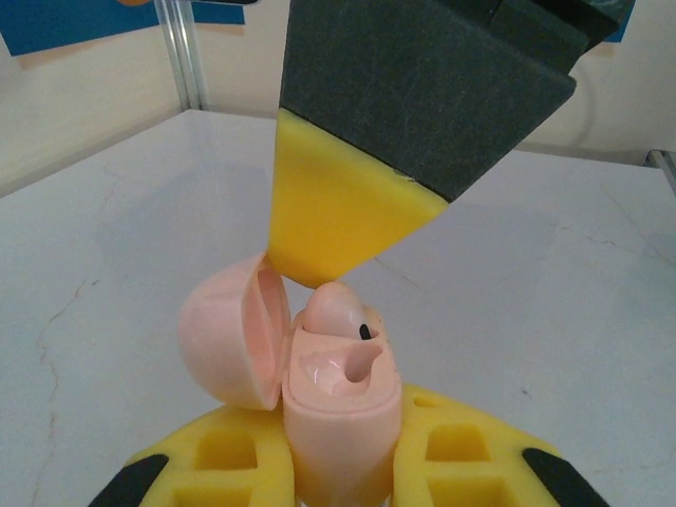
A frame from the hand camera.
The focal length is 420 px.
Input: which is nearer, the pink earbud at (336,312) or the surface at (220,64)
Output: The pink earbud at (336,312).
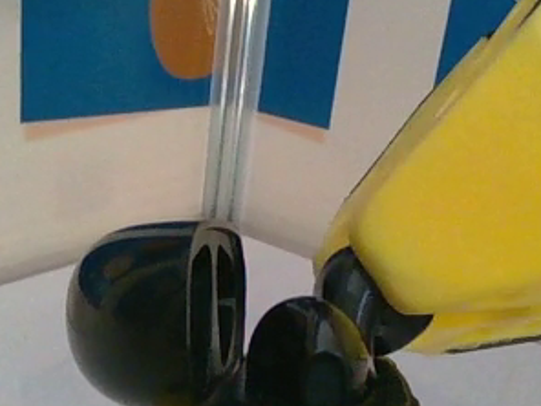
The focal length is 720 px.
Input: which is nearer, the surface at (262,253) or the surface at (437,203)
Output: The surface at (437,203).
